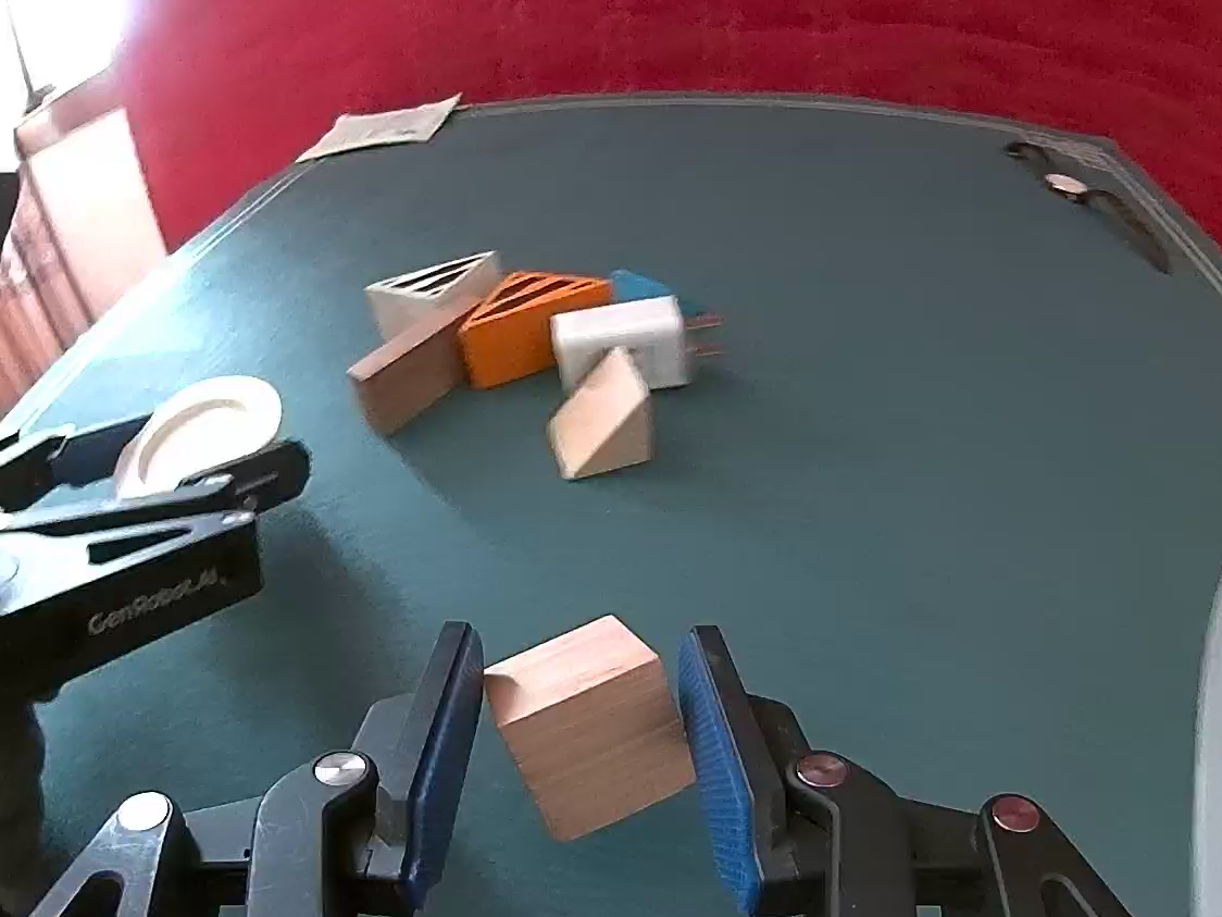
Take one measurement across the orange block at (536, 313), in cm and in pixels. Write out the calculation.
True size ≈ 5.6 cm
Endpoints: (470, 382), (572, 276)
Apparent size = √((572 − 470)² + (382 − 276)²) = 147 px
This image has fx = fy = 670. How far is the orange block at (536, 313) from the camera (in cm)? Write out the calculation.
Distance from the camera = focal length × true size / apparent size = 670 × 5.6 / 147 = 25.5 cm
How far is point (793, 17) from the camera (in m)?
0.475
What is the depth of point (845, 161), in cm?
38.7
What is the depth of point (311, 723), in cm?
16.5
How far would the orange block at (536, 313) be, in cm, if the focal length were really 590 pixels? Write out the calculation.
Distance from the camera = focal length × true size / apparent size = 590 × 5.6 / 147 = 22.5 cm
